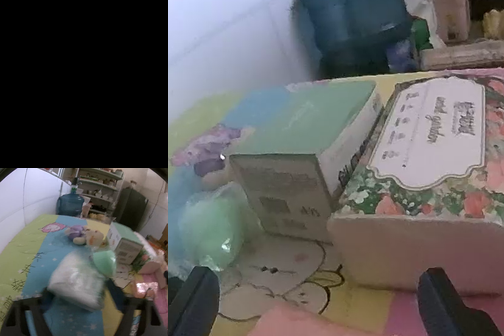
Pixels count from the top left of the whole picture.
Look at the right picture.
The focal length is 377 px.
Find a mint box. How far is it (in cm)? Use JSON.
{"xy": [305, 155], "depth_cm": 18.9}
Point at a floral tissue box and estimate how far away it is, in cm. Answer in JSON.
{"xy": [432, 177], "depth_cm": 15.7}
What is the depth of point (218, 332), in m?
0.19
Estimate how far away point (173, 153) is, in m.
0.42
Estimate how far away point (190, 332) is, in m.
0.09
